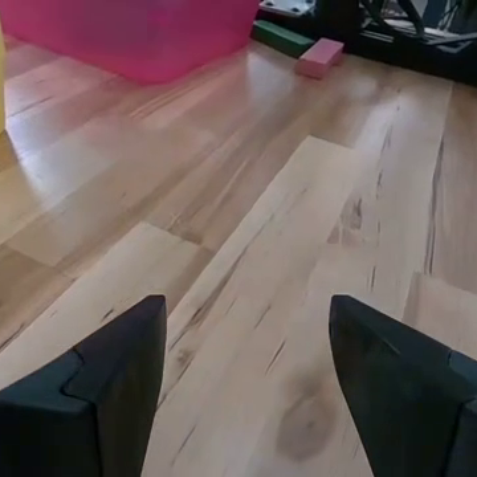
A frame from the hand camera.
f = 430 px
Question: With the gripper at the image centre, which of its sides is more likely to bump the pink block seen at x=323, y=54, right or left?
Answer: right

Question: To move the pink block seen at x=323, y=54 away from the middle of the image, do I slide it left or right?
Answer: right

